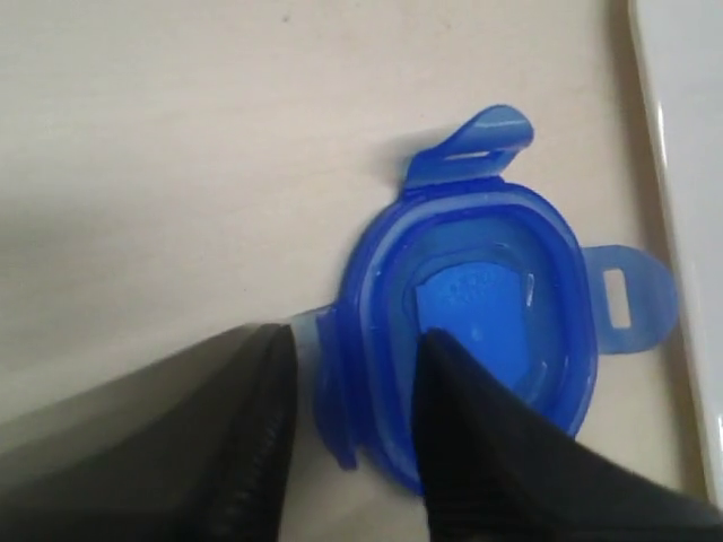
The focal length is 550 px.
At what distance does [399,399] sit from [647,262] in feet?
0.340

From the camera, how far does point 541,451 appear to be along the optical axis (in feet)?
0.233

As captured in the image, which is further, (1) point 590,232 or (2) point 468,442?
(1) point 590,232

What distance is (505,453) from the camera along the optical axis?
7.0 centimetres

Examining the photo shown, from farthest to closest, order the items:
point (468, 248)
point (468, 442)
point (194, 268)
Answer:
point (468, 248), point (194, 268), point (468, 442)

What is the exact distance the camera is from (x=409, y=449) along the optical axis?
139 millimetres

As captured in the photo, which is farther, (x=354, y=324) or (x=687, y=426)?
(x=687, y=426)

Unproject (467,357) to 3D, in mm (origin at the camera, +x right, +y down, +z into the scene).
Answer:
(20, 21, 102)

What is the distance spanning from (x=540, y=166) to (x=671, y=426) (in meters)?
0.104

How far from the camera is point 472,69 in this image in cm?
16.1

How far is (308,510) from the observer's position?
13.0 cm

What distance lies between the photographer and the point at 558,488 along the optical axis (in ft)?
0.199

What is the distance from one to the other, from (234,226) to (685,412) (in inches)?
6.80

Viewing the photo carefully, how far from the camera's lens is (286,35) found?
0.135 metres

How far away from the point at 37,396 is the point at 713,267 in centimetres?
22.0

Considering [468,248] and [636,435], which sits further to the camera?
[636,435]

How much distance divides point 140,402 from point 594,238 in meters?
0.142

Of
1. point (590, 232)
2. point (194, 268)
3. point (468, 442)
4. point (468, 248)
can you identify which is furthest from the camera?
point (590, 232)

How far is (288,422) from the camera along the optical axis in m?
0.118

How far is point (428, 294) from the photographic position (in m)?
0.147

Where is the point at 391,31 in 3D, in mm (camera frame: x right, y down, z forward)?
(9, -57, 149)

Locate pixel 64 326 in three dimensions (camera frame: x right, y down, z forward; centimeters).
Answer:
(-5.7, 1.6, 10.9)

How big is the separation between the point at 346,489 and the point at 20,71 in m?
0.114
